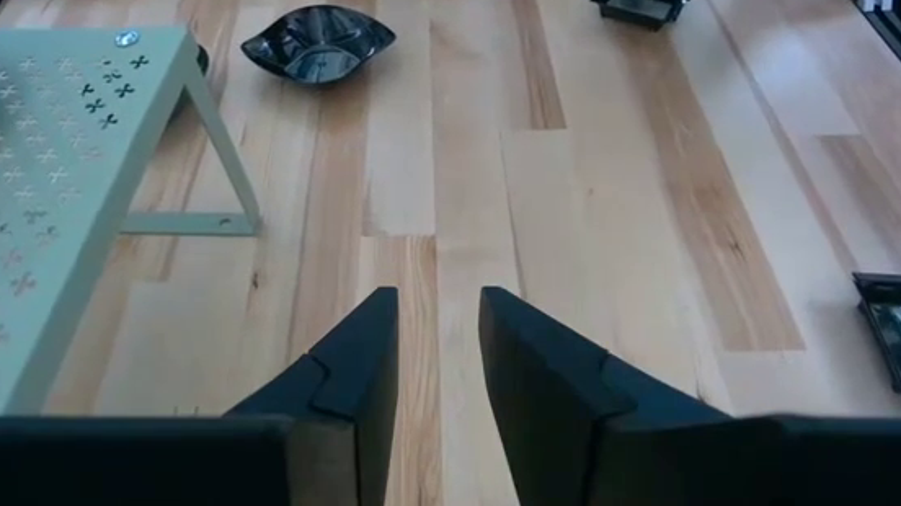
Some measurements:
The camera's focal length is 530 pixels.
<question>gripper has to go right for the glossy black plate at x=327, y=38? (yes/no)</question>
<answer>No.</answer>
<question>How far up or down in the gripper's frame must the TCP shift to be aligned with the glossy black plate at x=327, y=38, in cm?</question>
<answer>up 5</answer>
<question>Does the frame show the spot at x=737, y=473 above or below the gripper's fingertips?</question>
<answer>Below.</answer>
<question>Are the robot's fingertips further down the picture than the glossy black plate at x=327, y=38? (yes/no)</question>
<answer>Yes.</answer>
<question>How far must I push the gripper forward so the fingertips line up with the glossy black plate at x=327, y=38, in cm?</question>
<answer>31</answer>
